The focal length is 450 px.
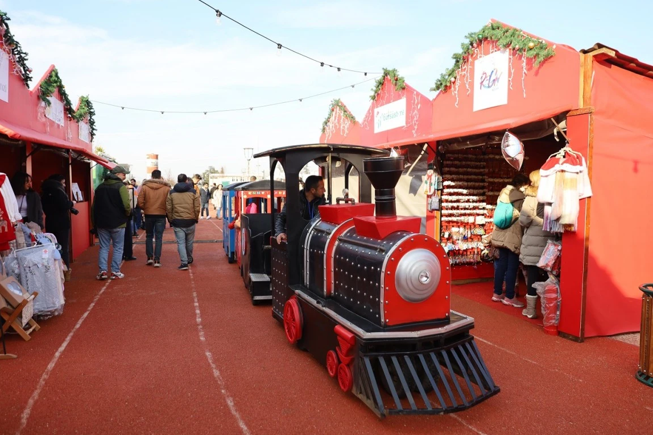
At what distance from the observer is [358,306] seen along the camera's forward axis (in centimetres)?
349

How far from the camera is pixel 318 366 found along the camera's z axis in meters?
4.06

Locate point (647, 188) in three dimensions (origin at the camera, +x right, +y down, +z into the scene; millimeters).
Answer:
(3573, -320, 5009)

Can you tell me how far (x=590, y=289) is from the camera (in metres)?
4.68

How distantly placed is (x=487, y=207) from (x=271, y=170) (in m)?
4.21

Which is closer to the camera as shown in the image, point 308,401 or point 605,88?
point 308,401

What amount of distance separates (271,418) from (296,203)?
6.88 feet

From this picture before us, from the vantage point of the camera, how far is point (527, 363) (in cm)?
416

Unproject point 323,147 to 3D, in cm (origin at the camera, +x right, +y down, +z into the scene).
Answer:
(-3, -69, 443)

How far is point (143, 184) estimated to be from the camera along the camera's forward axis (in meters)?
8.52

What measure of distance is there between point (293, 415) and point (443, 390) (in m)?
1.23

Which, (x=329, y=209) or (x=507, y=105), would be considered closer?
(x=329, y=209)

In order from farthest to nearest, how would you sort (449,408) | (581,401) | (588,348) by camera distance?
(588,348) → (581,401) → (449,408)

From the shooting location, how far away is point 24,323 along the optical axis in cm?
469

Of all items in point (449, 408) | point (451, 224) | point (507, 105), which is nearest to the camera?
point (449, 408)

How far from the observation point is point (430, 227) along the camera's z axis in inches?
292

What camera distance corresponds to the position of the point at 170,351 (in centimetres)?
442

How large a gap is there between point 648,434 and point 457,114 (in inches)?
197

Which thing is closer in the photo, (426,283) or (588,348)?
(426,283)

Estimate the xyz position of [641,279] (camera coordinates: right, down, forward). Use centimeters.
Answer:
(351, 69, 503)

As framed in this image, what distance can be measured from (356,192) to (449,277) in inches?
323

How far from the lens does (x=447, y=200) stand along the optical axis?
7324mm

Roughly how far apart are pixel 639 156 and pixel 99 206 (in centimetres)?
748
